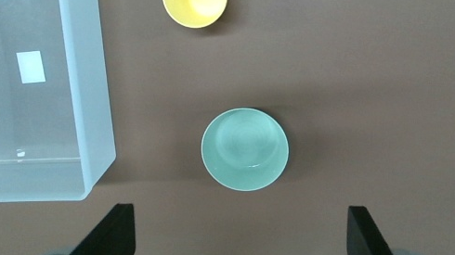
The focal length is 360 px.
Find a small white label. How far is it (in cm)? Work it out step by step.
Pixel: (28, 59)
Edge pixels: (28, 52), (33, 82)
Apparent size = sqrt((33 - 28)^2 + (82 - 52)^2) = 30 px
Real size: about 4.5 cm
Depth = focal length * real size / apparent size = 360 * 4.5 / 30 = 54.0 cm
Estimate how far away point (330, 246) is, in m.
0.565
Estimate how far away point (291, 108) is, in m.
0.528
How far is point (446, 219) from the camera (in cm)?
55.2
